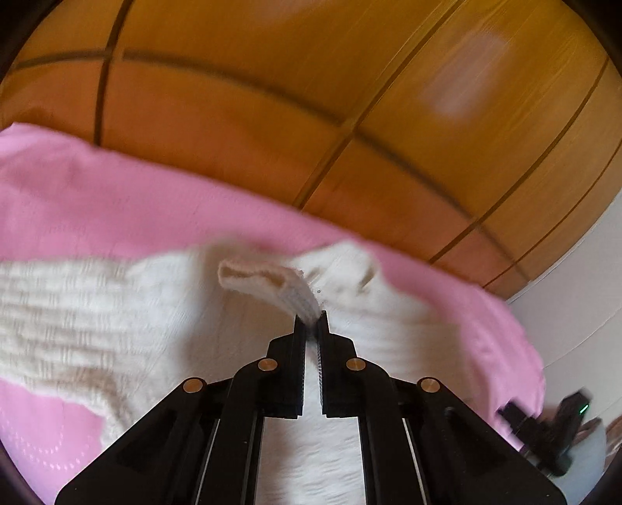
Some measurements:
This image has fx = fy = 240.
For this image, determine the depth of the spot at 225,199.
0.310 meters.
So how far away from us is the spot at 476,225 in this picture?
0.449 meters.
whats closer to the camera the spot at 335,176 or the spot at 311,442
The spot at 311,442.
Distance of the spot at 341,387 from the lens?
0.073 meters.
Can you tell how far the spot at 502,196 is from the camera?
0.381 meters.
